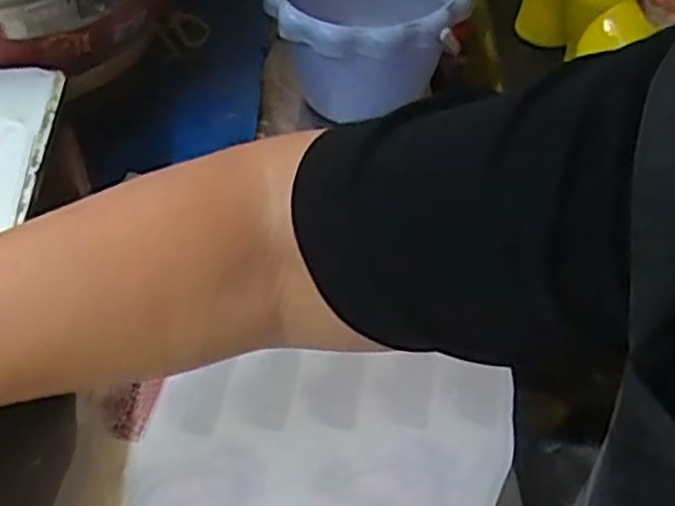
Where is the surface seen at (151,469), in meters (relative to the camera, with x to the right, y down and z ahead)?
(-0.114, 0.132, 0.464)

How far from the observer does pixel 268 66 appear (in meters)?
0.733

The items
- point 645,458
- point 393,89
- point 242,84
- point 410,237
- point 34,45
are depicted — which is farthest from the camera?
point 242,84

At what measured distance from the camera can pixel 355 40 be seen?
22.60 inches

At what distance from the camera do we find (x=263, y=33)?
0.748m

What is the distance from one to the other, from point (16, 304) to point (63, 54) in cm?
29.8

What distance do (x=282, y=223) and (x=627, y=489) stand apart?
0.152m

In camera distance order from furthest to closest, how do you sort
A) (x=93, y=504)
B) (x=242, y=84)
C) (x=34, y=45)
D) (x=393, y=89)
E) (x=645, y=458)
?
(x=242, y=84), (x=393, y=89), (x=34, y=45), (x=93, y=504), (x=645, y=458)

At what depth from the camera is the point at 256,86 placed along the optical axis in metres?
0.714

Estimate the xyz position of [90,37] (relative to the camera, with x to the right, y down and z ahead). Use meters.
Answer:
(-0.171, -0.149, 0.526)

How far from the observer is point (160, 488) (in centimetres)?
45.7

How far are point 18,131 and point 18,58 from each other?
7.3cm

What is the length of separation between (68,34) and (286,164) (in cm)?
27.8

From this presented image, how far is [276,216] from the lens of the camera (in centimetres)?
30.8

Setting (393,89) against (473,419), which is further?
(393,89)

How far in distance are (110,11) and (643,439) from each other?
0.435m

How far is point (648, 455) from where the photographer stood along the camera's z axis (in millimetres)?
243

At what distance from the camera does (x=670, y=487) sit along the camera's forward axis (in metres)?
0.239

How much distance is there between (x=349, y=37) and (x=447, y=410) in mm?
276

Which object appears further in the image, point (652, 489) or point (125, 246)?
point (125, 246)

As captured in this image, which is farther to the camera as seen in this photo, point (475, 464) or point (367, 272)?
point (475, 464)

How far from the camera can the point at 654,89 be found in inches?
9.63

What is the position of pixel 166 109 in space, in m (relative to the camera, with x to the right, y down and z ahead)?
(-0.152, -0.127, 0.681)
